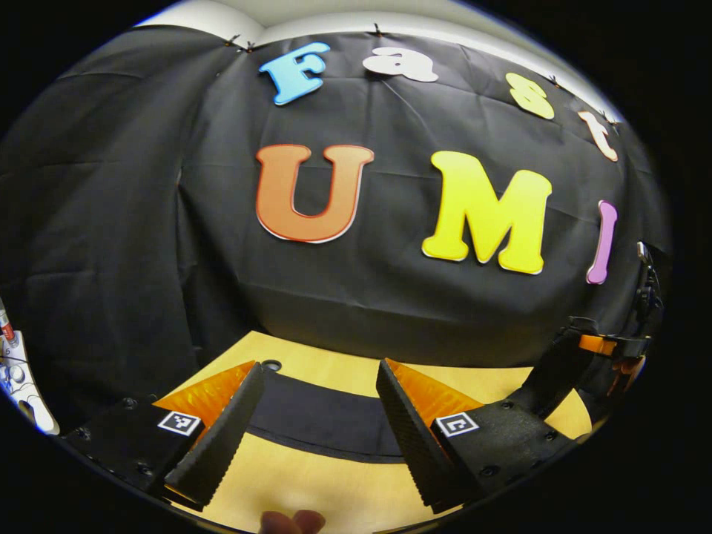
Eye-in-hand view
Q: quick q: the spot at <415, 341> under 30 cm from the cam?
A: No
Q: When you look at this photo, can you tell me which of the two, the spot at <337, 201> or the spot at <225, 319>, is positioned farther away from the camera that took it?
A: The spot at <225, 319>
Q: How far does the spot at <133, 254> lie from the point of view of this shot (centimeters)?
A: 41.6 cm
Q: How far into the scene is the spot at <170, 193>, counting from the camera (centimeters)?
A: 49.4 cm
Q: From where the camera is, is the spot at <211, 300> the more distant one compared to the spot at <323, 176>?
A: Yes
